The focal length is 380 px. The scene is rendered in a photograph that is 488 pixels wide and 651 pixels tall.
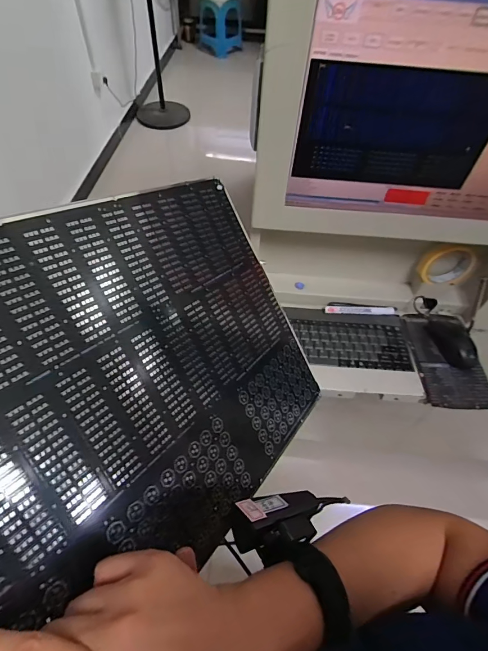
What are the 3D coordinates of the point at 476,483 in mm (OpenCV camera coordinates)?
(832, 566, 1348)

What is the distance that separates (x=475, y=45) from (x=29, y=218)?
0.464m

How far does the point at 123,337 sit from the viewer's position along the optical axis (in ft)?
0.987

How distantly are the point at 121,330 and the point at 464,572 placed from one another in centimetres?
32.9

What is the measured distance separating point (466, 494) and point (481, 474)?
0.113 metres

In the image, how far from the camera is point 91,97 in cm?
217.4

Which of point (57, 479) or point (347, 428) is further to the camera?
point (347, 428)

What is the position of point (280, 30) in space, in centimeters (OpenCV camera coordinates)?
(3.8, -30.5, 39.0)

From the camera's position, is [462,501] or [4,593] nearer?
[4,593]

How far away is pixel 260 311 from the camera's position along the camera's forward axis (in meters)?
0.441

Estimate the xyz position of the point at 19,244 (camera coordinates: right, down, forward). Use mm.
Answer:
(-154, -55, 258)

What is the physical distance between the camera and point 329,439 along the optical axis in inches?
55.00

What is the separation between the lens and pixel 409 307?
0.788 meters

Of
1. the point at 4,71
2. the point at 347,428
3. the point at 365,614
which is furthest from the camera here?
the point at 4,71

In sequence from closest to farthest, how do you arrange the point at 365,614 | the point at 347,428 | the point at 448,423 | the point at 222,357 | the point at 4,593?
the point at 4,593, the point at 365,614, the point at 222,357, the point at 448,423, the point at 347,428

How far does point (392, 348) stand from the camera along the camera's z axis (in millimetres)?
715

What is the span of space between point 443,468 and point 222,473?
49.20 inches

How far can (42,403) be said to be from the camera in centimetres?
24.8

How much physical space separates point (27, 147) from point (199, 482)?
6.989 ft

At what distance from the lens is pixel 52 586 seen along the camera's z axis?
0.231m

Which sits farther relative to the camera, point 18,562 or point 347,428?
point 347,428

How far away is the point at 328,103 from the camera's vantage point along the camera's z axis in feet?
1.492

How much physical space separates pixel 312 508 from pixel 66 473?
0.617 ft
